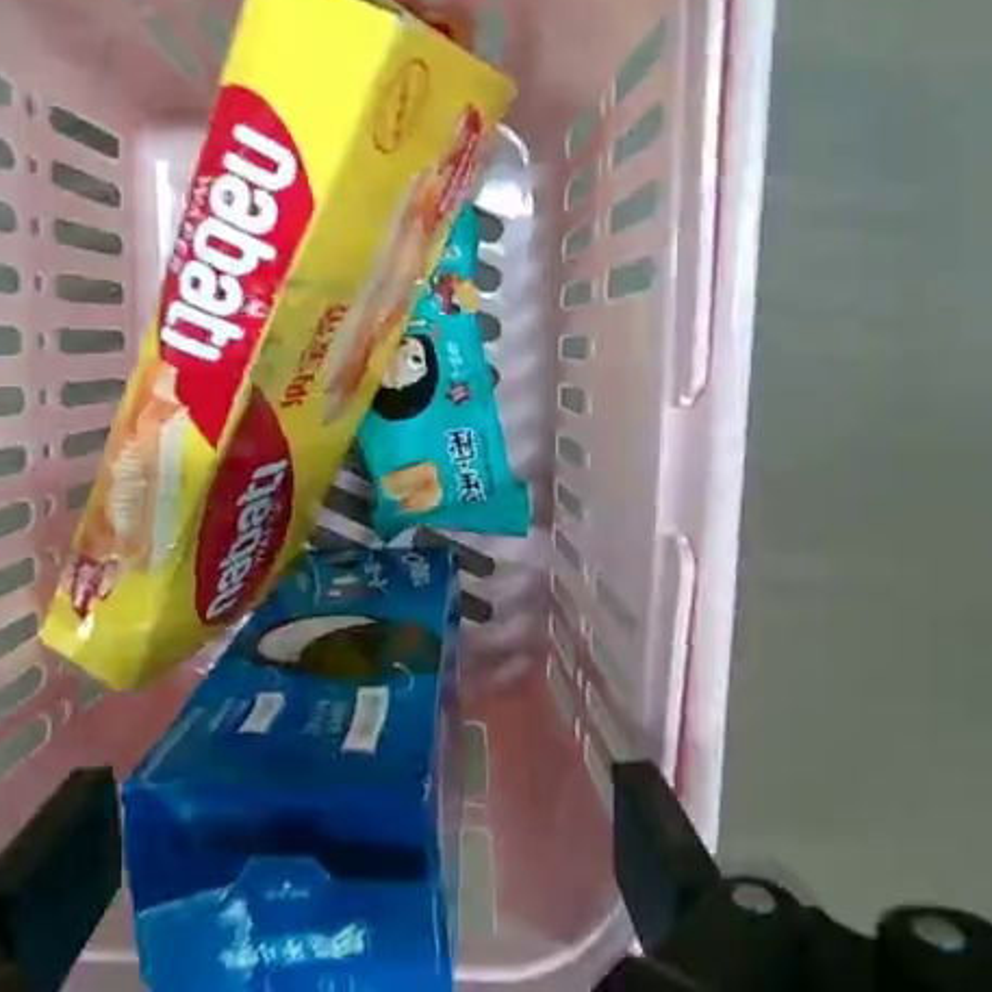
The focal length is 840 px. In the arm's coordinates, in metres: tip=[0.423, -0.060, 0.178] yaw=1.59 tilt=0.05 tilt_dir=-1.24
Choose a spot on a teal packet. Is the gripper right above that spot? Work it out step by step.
Teal packet: at (433, 448)
Where the gripper would land: (380, 737)
Offset right in the picture ≈ 0.007 m
Offset up in the picture ≈ 0.046 m
Picture right, in the arm's axes = (cos(yaw), sin(yaw)) = (cos(1.59), sin(1.59)) = (-0.019, 1.000)
Picture up, in the arm's axes = (-sin(yaw), cos(yaw)) = (-1.000, -0.019)
Move = offset right × picture right + offset up × picture up = 0.007 × (-0.019, 1.000) + 0.046 × (-1.000, -0.019) = (-0.046, 0.006) m
Goal = tip + move = (0.423, -0.060) + (-0.046, 0.006) = (0.377, -0.054) m
Length of the move = √((-0.046)² + 0.006²) = 0.046 m
Lined up (within 0.02 m)? 0.046 ≥ 0.02, so no
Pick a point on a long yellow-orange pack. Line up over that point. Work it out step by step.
Long yellow-orange pack: at (352, 118)
Where the gripper would land: (380, 737)
Offset right in the picture ≈ -0.007 m
Offset up in the picture ≈ 0.127 m
Picture right, in the arm's axes = (cos(yaw), sin(yaw)) = (cos(1.59), sin(1.59)) = (-0.019, 1.000)
Picture up, in the arm's axes = (-sin(yaw), cos(yaw)) = (-1.000, -0.019)
Move = offset right × picture right + offset up × picture up = -0.007 × (-0.019, 1.000) + 0.127 × (-1.000, -0.019) = (-0.127, -0.009) m
Goal = tip + move = (0.423, -0.060) + (-0.127, -0.009) = (0.296, -0.069) m
Length of the move = √((-0.127)² + (-0.009)²) = 0.127 m
Lined up to begin with (within 0.02 m)? 0.127 ≥ 0.02, so no
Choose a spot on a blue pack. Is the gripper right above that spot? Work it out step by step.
Blue pack: at (294, 808)
Where the gripper would land: (380, 737)
Offset right in the picture ≈ -0.014 m
Offset up in the picture ≈ -0.007 m
Picture right, in the arm's axes = (cos(yaw), sin(yaw)) = (cos(1.59), sin(1.59)) = (-0.019, 1.000)
Picture up, in the arm's axes = (-sin(yaw), cos(yaw)) = (-1.000, -0.019)
Move = offset right × picture right + offset up × picture up = -0.014 × (-0.019, 1.000) + (-0.007) × (-1.000, -0.019) = (0.007, -0.014) m
Goal = tip + move = (0.423, -0.060) + (0.007, -0.014) = (0.430, -0.074) m
Length of the move = √(0.007² + (-0.014)²) = 0.016 m
Lined up (within 0.02 m)? 0.016 < 0.02, so yes
